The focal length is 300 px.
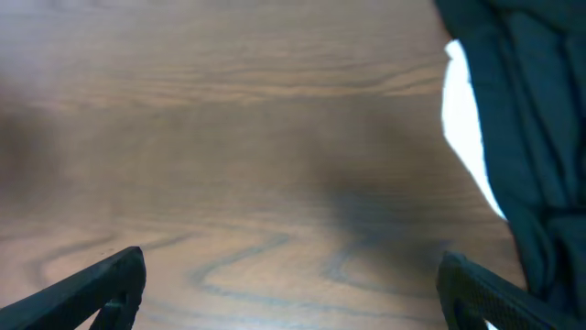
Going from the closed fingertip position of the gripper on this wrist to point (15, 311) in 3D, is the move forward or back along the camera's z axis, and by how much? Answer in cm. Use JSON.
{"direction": "back", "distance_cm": 3.7}

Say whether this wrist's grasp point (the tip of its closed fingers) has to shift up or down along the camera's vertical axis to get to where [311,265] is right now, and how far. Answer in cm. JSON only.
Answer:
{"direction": "down", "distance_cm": 6.7}

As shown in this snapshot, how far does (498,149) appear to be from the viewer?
317mm

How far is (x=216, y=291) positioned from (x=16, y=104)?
0.429 meters

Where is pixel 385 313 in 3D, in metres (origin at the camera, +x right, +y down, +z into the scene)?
(0.089, 0.138, 0.273)

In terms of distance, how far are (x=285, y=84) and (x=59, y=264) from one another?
1.117ft

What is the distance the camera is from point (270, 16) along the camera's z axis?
0.462m

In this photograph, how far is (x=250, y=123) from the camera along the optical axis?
0.380 metres

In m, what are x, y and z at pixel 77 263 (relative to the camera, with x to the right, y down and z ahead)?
(-0.237, 0.111, 0.327)

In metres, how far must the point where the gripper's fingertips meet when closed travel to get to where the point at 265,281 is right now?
0.220

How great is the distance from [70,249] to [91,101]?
214 mm

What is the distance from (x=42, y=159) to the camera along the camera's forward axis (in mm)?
394

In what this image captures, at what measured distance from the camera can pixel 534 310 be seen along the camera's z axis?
0.197 ft

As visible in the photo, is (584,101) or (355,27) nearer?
(584,101)

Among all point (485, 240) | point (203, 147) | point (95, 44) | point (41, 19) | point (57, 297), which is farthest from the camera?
point (41, 19)

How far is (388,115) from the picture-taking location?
14.27 inches

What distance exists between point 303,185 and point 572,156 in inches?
10.55

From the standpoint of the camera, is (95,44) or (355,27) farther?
(95,44)

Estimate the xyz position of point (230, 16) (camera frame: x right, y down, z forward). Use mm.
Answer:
(-96, -234, 471)

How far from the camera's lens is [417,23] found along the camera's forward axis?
1.380ft

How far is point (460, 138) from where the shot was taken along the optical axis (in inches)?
13.16

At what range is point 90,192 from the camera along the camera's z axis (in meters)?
0.364

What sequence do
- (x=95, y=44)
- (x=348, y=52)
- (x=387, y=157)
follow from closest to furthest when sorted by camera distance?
(x=387, y=157)
(x=348, y=52)
(x=95, y=44)

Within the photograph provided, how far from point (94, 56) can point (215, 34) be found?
19.8 cm

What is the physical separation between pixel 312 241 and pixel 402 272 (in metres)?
0.092

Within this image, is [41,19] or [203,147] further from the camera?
[41,19]

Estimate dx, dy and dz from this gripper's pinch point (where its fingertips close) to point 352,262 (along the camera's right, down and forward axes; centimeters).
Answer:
(6.3, 6.4, 20.1)
